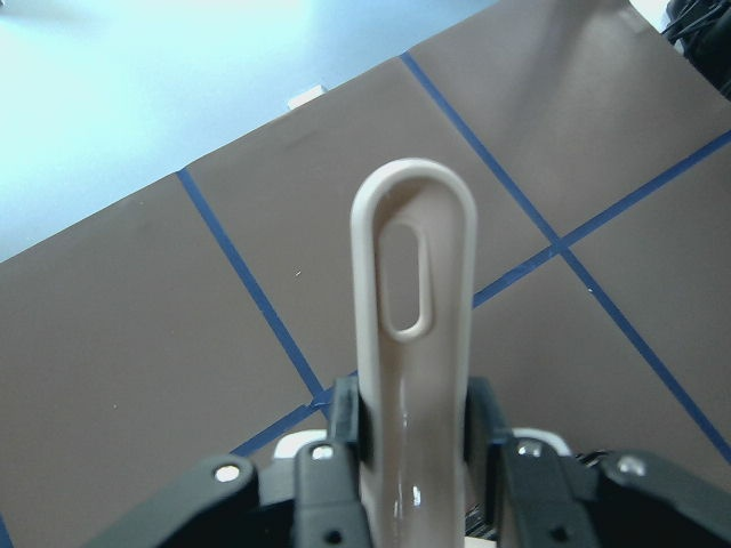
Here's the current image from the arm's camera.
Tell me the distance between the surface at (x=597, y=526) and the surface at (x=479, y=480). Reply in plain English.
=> Going straight from the surface at (x=597, y=526) to the surface at (x=479, y=480) covers 5.9 cm.
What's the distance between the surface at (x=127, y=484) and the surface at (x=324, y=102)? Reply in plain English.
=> Measured point to point, the surface at (x=127, y=484) and the surface at (x=324, y=102) are 35.5 cm apart.
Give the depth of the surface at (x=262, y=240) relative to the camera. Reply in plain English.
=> The estimated depth of the surface at (x=262, y=240) from the camera is 44.8 cm.
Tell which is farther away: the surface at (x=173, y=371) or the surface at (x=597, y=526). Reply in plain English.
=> Between the surface at (x=597, y=526) and the surface at (x=173, y=371), the one that lies farther from the camera is the surface at (x=173, y=371).
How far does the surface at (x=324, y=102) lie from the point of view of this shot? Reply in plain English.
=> The camera's distance to the surface at (x=324, y=102) comes out to 49.3 cm.
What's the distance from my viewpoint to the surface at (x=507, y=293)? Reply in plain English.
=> From where the picture was taken, the surface at (x=507, y=293) is about 43.7 cm away.
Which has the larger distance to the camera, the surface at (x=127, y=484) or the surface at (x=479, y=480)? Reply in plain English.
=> In terms of distance to the camera, between the surface at (x=127, y=484) and the surface at (x=479, y=480) the larger belongs to the surface at (x=127, y=484).
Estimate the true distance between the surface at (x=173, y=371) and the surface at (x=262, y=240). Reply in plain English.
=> The surface at (x=173, y=371) and the surface at (x=262, y=240) are 12.5 cm apart.
